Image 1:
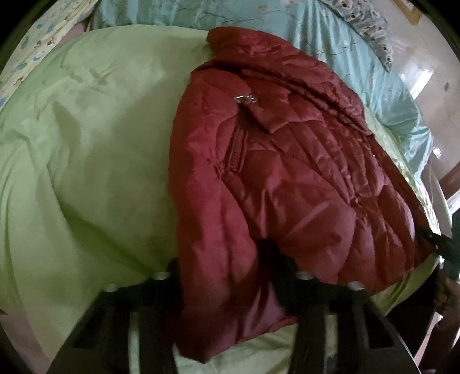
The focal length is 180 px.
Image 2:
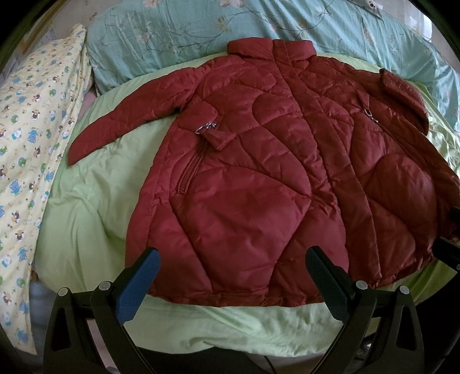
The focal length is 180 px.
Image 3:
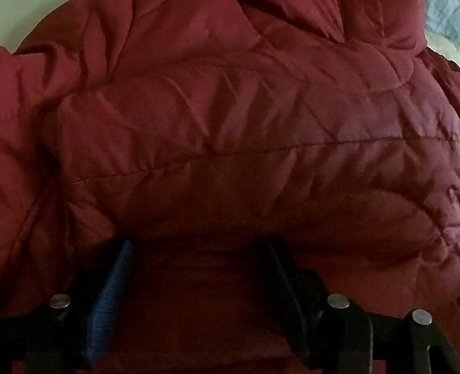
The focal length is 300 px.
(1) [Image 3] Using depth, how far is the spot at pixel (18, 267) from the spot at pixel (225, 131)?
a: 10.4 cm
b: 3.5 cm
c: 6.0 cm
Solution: a
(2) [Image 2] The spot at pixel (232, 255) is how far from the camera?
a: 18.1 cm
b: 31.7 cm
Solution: a
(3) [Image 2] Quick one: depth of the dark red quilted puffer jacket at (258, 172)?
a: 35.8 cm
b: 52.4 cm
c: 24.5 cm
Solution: c
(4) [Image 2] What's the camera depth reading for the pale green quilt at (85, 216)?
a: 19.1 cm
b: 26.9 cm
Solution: b
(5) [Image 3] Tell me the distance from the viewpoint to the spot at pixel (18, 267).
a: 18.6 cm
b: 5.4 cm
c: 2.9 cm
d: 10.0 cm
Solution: d
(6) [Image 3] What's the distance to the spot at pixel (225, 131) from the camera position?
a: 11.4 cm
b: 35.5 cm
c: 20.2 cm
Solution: a
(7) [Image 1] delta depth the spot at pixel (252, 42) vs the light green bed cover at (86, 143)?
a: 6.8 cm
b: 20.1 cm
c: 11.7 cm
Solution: a
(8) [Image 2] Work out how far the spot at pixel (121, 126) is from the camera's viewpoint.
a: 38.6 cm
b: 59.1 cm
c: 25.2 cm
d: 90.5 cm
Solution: a
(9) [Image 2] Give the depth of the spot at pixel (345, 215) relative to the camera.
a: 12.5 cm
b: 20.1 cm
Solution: b
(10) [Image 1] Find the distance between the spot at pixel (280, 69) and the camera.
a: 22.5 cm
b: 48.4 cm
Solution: a
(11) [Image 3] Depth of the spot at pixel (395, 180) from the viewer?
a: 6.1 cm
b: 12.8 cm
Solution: b
